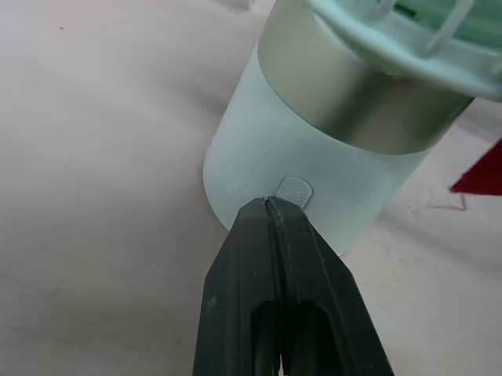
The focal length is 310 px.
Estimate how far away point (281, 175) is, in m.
0.102
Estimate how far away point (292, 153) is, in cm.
9.7
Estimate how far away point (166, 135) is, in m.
0.153
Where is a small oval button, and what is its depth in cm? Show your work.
Pixel: (296, 189)
Edge pixels: (280, 183), (310, 197)
Size in the image = √((310 − 280)² + (197 − 183)²) = 33 px
Actual size ≈ 1.1 cm
Distance = focal length × actual size / size in the image = 310 × 1.1 / 33 = 10.3 cm
